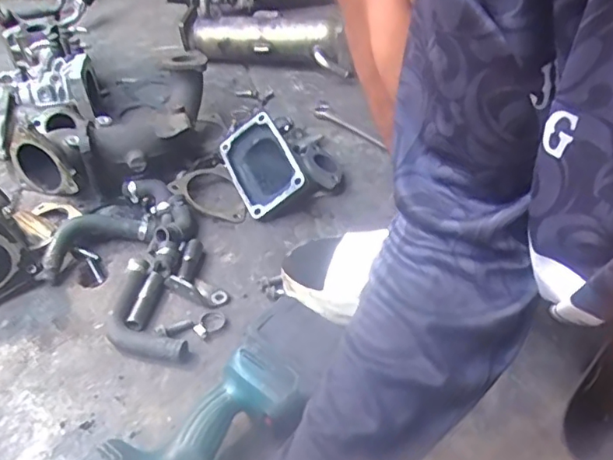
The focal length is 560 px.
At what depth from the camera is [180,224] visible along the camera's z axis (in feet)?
2.462

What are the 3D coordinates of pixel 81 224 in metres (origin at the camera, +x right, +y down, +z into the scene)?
(-0.294, -0.008, 0.728)

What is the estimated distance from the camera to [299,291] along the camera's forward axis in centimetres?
64.8

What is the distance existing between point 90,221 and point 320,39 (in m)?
0.565

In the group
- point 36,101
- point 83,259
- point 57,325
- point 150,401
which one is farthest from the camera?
point 36,101

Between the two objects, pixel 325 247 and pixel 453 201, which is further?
pixel 325 247

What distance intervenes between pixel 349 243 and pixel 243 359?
20.9 centimetres

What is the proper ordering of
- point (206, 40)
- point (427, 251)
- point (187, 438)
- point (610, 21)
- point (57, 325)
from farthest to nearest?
point (206, 40) → point (57, 325) → point (187, 438) → point (427, 251) → point (610, 21)

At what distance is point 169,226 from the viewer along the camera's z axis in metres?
0.744

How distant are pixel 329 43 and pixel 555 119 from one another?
84.1 centimetres

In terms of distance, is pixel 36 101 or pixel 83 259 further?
pixel 36 101

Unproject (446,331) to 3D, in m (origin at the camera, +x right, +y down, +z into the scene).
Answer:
(0.088, 0.063, 0.348)

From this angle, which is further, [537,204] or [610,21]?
[537,204]

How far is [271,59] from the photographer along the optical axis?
110.3 cm

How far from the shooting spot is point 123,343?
23.98 inches

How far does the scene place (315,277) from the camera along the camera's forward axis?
65.0 cm

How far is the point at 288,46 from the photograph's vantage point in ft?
3.570

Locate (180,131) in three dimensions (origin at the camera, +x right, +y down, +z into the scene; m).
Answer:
(-0.183, -0.143, 0.809)

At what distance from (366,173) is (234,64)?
1.354 ft

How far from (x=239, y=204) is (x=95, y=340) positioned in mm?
281

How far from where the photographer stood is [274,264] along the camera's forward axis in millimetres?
725

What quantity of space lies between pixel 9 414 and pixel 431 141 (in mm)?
498

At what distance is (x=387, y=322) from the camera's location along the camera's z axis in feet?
1.163
